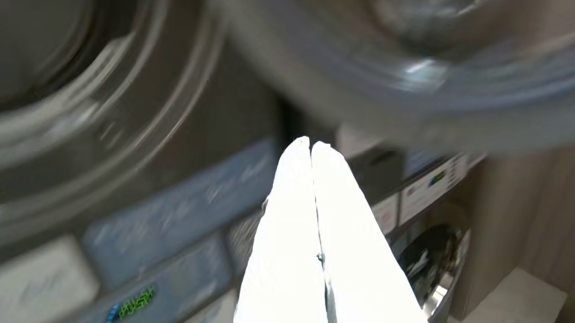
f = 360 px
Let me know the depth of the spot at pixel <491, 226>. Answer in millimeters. 1235 millimeters
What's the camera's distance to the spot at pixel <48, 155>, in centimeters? 38.7 centimeters
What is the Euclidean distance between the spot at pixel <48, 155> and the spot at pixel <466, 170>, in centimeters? 103.0 centimeters
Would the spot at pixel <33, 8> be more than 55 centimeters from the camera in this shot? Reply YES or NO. NO
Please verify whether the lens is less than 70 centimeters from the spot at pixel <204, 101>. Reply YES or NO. YES
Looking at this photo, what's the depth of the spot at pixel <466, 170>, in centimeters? 106.0 centimeters
